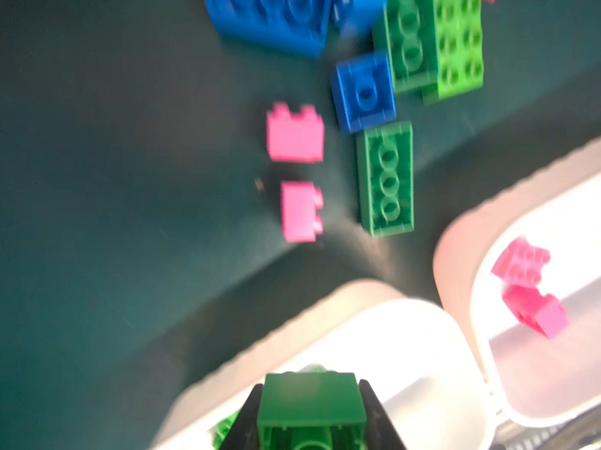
the small pink lego near (x=295, y=132) grasp width: 33 mm
the blue brick near (x=363, y=94) z distance from camera: 158 mm
distance camera to the small pink lego near (x=295, y=132): 145 mm
